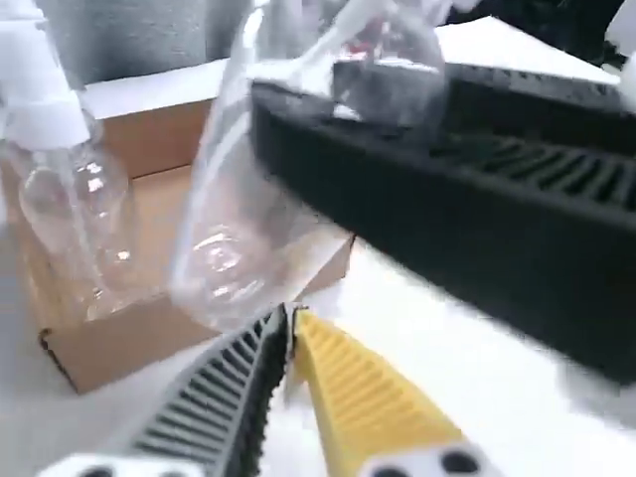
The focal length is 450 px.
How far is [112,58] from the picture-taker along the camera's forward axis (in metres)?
0.418

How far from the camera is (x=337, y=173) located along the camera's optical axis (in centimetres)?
7.4

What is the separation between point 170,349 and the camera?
22.4 cm

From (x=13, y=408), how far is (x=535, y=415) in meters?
0.244

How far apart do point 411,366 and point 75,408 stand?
0.162 metres

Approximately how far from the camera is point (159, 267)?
0.267 meters

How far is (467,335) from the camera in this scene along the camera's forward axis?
251 millimetres

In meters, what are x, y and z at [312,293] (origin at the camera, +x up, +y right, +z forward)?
(-0.032, -0.004, 0.267)

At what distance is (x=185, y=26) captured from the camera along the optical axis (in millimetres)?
437

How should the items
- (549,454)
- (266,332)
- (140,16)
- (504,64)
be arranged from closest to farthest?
(266,332), (549,454), (140,16), (504,64)

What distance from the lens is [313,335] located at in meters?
0.117

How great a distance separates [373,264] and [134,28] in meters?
0.316

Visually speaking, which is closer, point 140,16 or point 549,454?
point 549,454

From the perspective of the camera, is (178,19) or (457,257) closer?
(457,257)

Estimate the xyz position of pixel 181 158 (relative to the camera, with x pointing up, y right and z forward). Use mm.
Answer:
(61, -102, 334)

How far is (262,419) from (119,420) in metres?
0.139

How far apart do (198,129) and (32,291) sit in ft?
0.582

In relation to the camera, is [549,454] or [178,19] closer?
[549,454]

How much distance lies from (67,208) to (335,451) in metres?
0.155

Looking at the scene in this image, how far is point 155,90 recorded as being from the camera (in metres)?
0.445

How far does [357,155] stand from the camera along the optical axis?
71 mm

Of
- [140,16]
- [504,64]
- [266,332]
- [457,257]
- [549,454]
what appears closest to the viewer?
[457,257]

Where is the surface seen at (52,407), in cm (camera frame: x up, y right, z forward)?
(-7.6, -12.1, 20.5)
